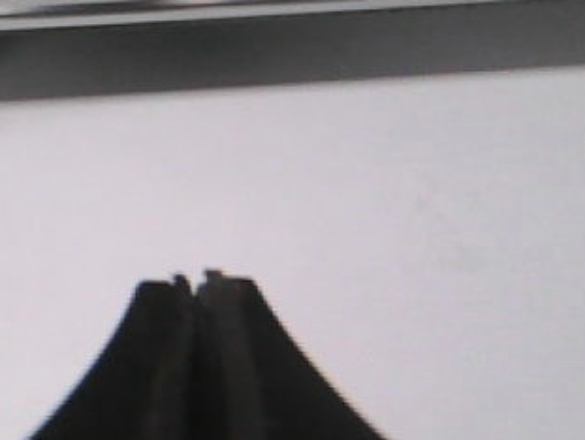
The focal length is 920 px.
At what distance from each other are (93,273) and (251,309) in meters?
0.221

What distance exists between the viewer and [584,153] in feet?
1.201

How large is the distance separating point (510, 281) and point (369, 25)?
0.116 meters

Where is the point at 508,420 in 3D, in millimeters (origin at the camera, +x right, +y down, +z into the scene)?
(70, 65, 323)

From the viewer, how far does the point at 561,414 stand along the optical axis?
327mm

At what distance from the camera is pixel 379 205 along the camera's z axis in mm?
347

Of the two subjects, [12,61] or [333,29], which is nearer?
[12,61]

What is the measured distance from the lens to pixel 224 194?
13.41 inches

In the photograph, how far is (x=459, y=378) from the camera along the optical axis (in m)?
0.326

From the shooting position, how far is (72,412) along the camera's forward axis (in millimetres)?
85

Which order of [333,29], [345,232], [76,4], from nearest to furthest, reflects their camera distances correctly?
[76,4] < [345,232] < [333,29]

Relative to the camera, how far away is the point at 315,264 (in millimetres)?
335

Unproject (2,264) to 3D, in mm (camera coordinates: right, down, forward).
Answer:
(-101, 16, 318)

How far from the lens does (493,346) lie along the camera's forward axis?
1.090 ft

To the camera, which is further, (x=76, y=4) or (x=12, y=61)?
(x=12, y=61)

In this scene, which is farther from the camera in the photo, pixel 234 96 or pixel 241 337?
pixel 234 96

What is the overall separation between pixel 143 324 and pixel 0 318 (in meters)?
0.221

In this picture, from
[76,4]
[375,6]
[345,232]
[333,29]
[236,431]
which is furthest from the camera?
[333,29]

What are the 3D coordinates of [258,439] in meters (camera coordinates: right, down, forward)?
(-0.003, 0.019, 0.082)

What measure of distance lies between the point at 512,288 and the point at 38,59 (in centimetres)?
19.6

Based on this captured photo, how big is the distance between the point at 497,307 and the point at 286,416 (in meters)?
0.262

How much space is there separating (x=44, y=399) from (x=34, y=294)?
0.036 metres

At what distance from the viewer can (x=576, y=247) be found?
0.351m
